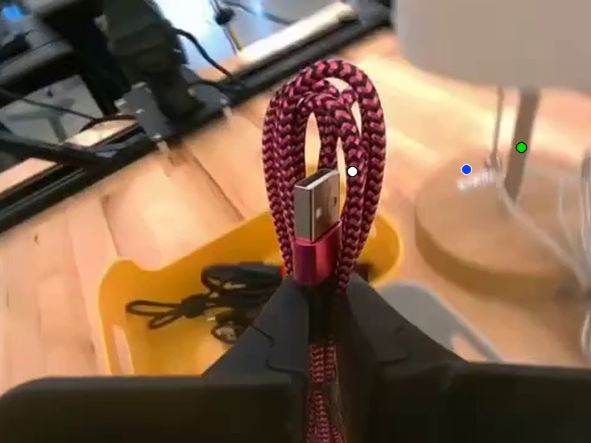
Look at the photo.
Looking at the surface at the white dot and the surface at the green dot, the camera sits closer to the surface at the white dot.
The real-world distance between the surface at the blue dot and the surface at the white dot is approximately thirty centimetres.
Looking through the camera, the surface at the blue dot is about thirty-five centimetres away.
